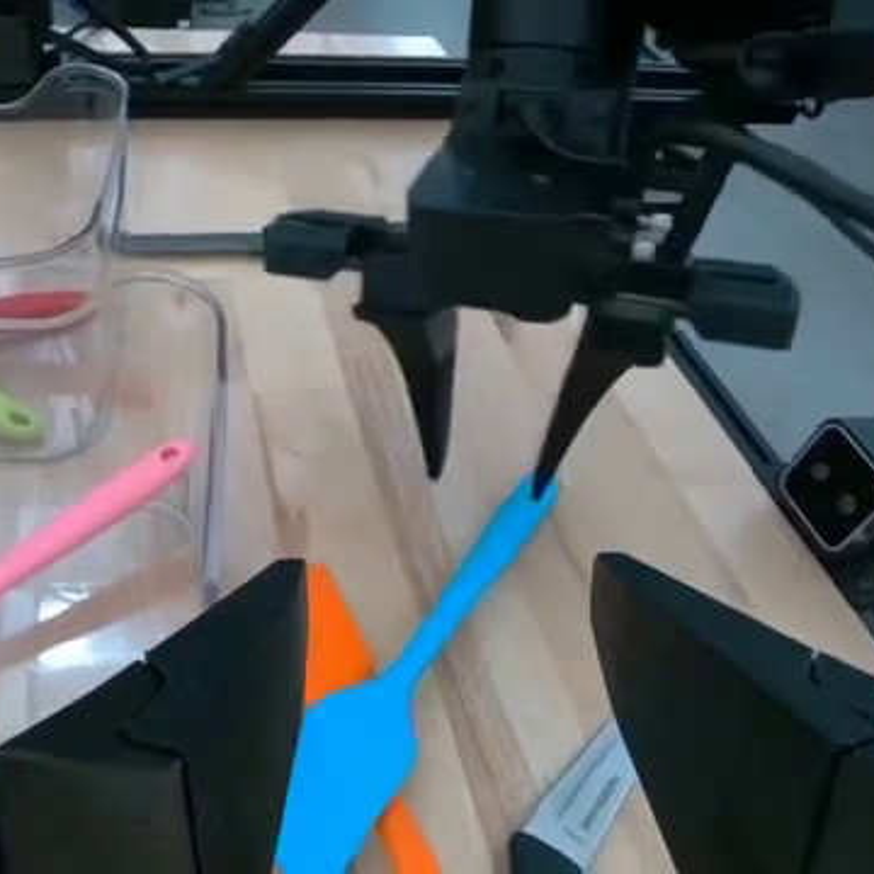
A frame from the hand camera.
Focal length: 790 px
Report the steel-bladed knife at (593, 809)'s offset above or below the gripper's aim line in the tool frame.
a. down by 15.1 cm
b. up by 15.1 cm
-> a.
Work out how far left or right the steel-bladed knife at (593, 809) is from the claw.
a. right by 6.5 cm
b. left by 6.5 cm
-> a.
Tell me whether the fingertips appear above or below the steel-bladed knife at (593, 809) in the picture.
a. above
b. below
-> a.
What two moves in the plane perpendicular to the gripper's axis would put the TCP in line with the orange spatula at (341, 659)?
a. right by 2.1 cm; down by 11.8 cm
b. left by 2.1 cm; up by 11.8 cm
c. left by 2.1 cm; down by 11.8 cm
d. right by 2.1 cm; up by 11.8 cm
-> c.
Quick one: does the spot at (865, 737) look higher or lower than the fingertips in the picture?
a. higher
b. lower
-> b.
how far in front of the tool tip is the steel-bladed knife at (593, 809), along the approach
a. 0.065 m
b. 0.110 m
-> b.
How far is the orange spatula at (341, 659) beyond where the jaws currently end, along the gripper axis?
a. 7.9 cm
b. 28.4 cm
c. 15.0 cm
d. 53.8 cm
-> c.
